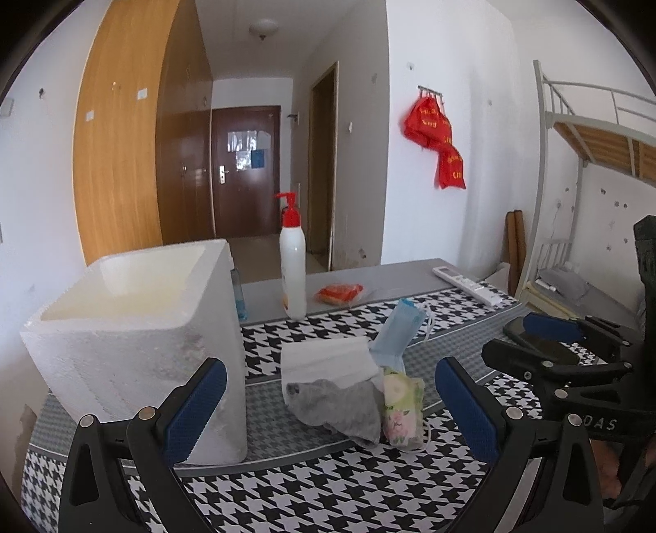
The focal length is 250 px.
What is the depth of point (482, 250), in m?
1.863
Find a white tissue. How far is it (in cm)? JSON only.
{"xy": [342, 361], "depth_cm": 30.5}
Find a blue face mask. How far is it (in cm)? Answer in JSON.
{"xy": [406, 319], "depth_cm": 28.8}
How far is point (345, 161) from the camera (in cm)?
177.5
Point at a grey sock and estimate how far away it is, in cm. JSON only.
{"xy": [351, 411], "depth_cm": 20.8}
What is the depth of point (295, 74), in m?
2.718
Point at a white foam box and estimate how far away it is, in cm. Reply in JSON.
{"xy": [133, 330], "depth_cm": 10.5}
